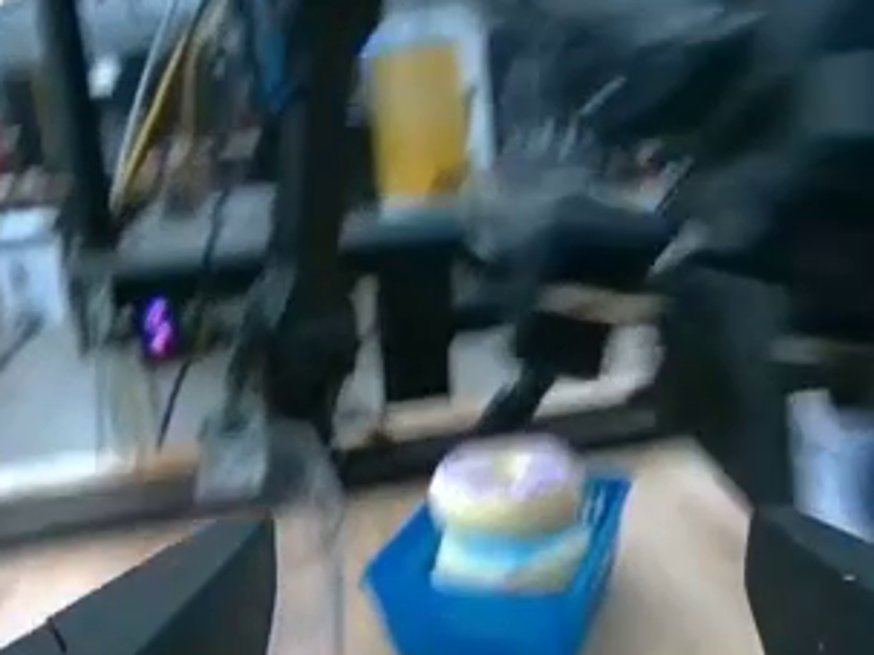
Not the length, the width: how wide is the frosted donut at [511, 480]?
8cm
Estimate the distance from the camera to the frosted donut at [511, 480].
49cm
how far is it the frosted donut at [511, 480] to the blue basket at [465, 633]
8cm
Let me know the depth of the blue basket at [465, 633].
47cm
